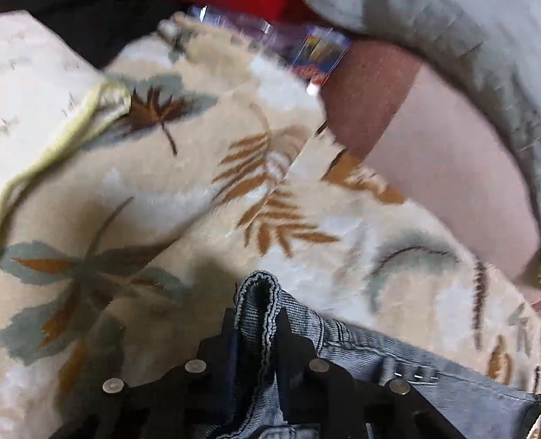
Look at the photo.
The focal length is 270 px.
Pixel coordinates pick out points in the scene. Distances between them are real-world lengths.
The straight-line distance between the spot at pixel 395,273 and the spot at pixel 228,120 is 22.9 centimetres.
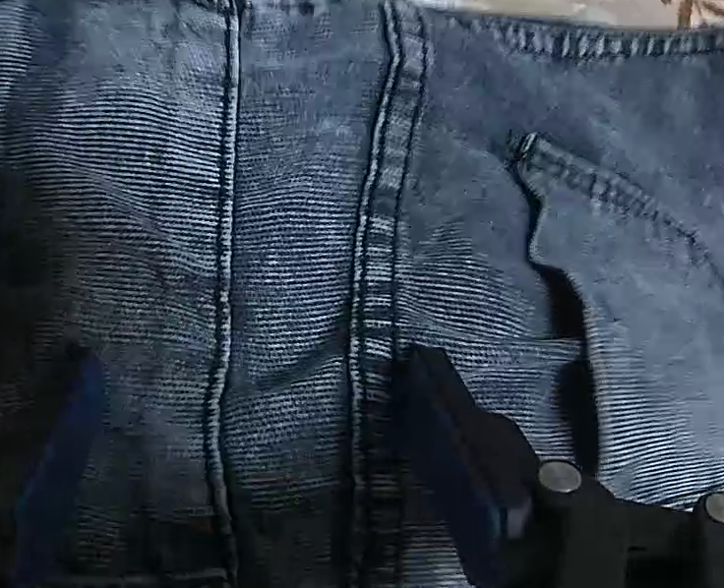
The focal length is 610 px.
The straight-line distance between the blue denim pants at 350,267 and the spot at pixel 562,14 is 18.4 centimetres.
